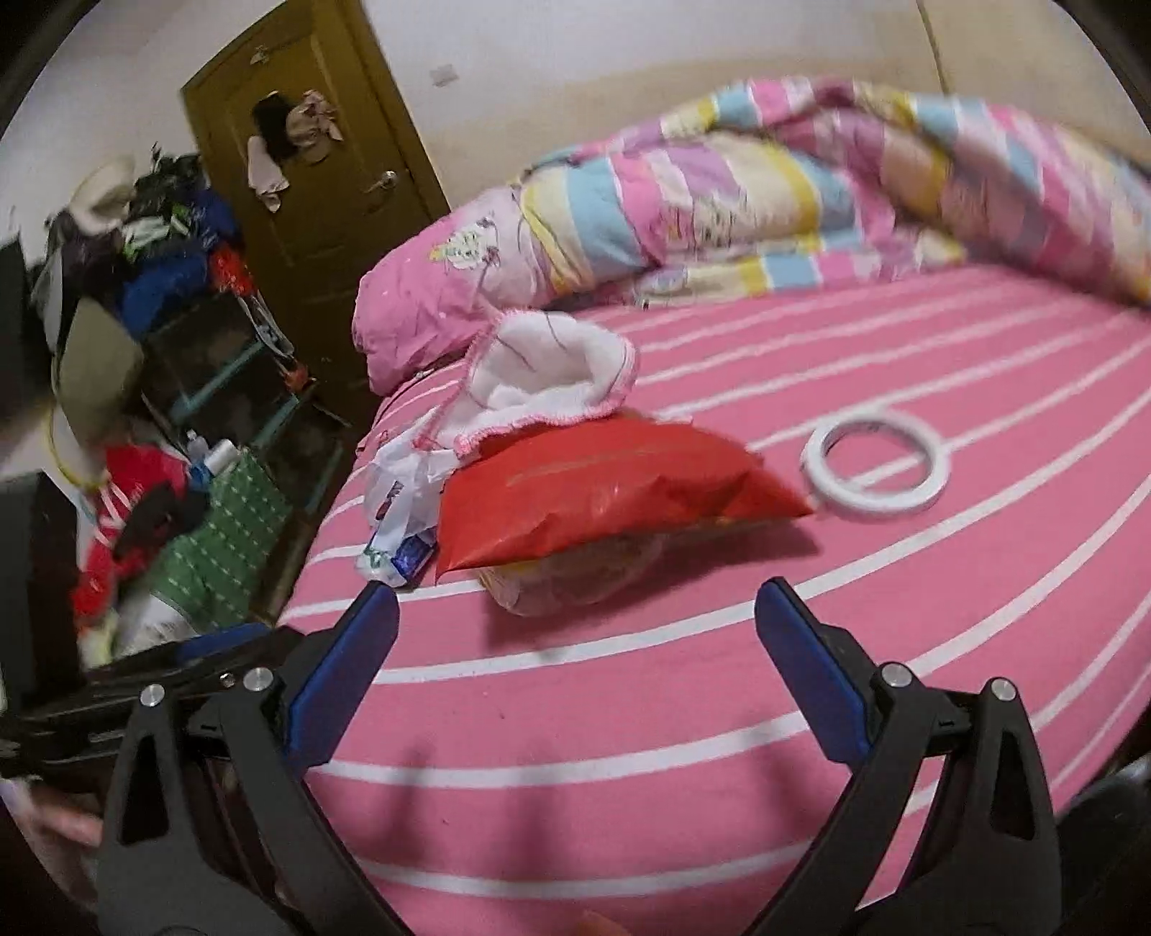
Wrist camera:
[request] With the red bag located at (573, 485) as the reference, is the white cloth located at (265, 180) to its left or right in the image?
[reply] left
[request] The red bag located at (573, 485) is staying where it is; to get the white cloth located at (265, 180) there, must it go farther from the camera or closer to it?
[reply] closer
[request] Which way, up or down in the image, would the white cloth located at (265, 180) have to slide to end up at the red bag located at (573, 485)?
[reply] down
